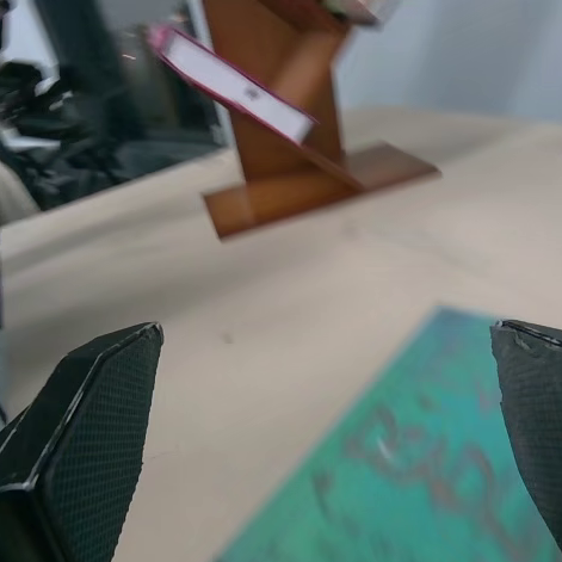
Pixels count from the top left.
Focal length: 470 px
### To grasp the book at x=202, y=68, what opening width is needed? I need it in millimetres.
roughly 35 millimetres

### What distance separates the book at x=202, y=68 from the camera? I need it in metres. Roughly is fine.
Maybe 0.43 metres.

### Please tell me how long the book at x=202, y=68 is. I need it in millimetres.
169 millimetres or so.

